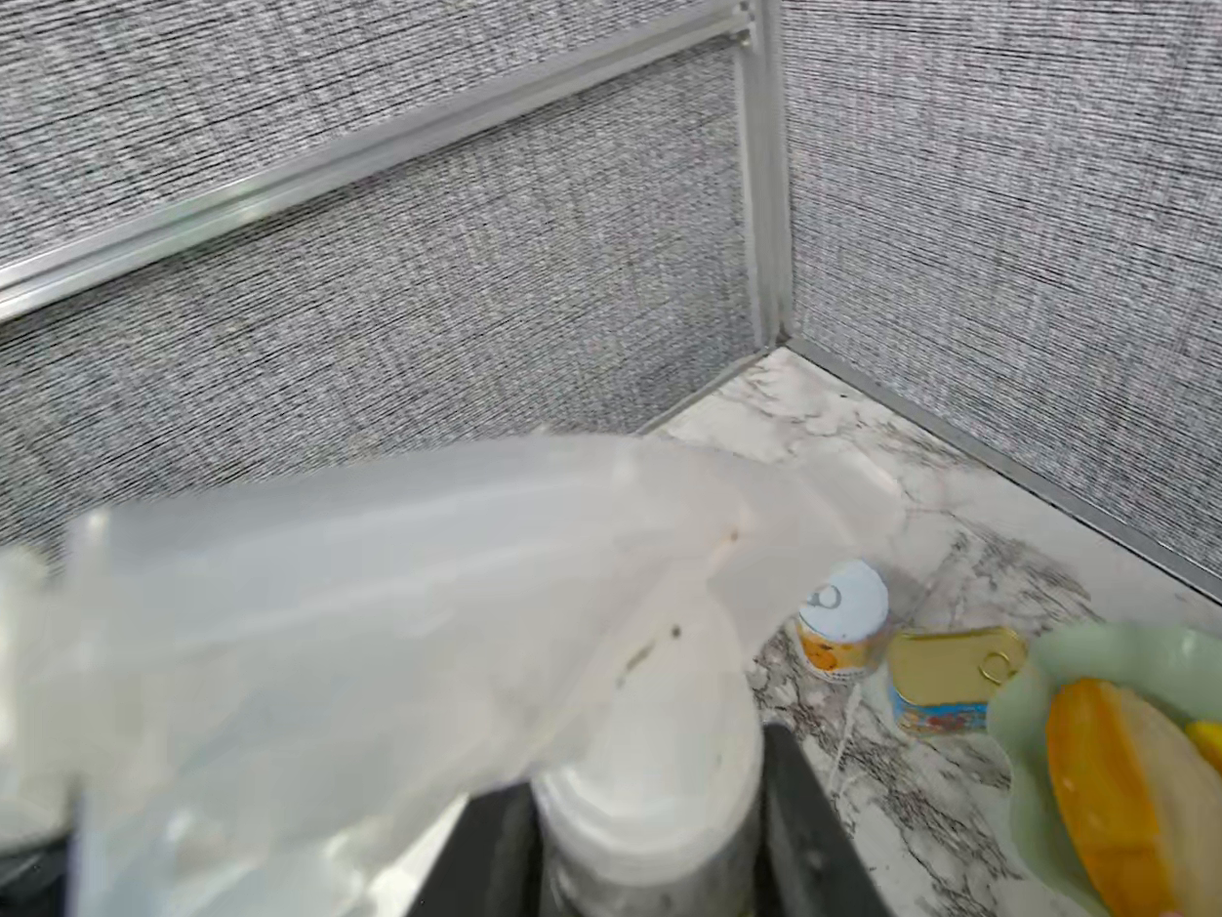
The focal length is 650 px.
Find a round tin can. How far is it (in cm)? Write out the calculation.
Position in the image: (840, 618)
Opposite edges: (807, 664), (884, 587)
Size in the image = sqrt((884 - 807)^2 + (664 - 587)^2) = 109 px
Real size: about 8.5 cm
Depth = focal length * real size / size in the image = 650 * 8.5 / 109 = 50.7 cm
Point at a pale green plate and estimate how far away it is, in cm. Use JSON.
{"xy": [1198, 675], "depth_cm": 45.2}
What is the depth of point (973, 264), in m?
0.629
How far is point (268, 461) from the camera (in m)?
0.623
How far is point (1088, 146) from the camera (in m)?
0.503
